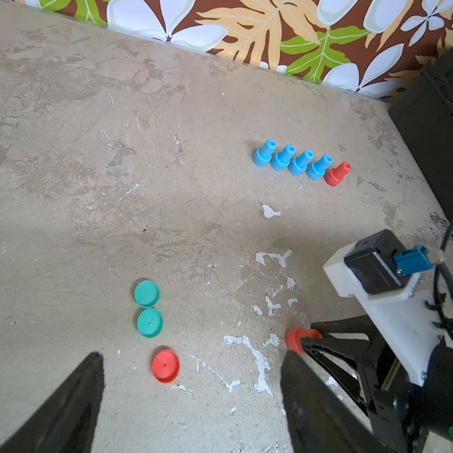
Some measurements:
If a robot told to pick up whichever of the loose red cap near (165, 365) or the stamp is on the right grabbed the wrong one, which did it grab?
the loose red cap
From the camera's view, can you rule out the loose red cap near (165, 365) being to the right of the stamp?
yes
